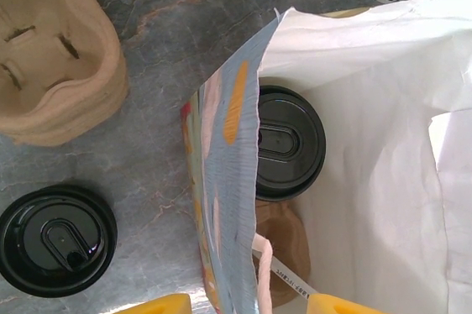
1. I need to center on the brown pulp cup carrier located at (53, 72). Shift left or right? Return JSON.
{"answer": "left"}
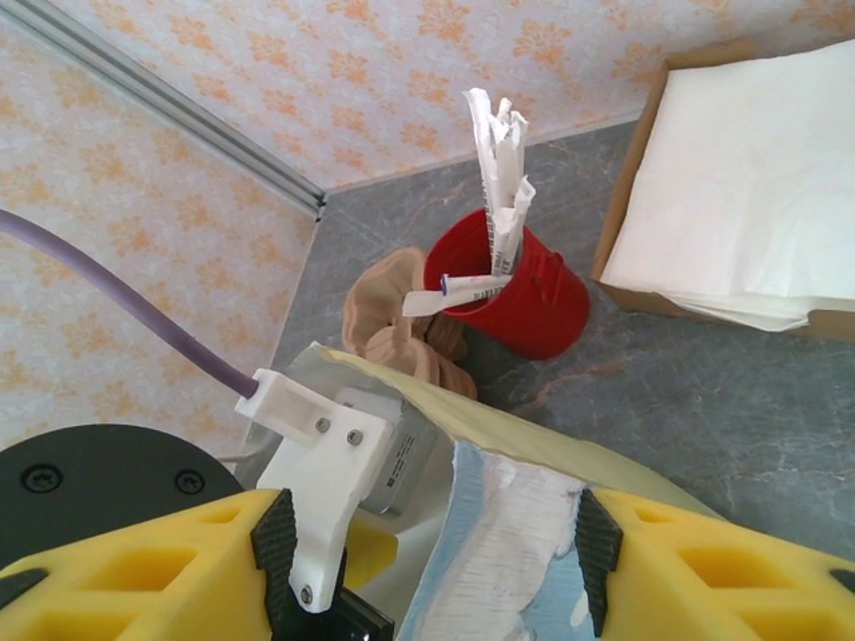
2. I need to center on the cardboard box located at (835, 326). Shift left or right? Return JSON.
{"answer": "right"}
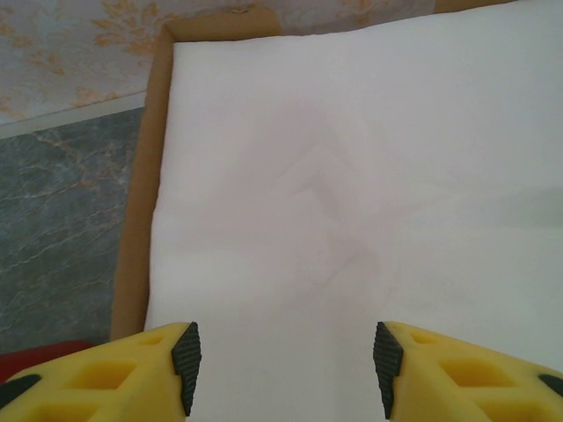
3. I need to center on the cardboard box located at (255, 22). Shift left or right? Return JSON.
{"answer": "left"}
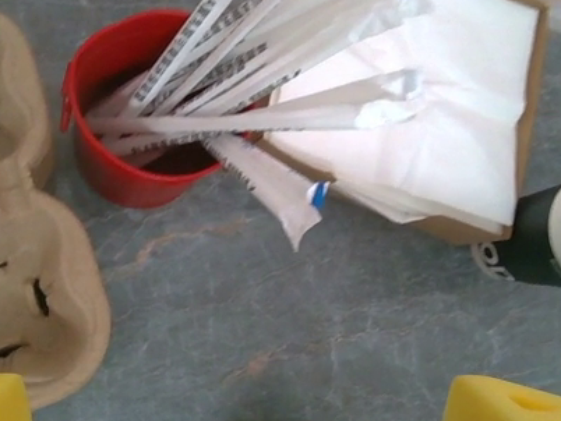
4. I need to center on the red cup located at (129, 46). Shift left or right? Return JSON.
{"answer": "left"}
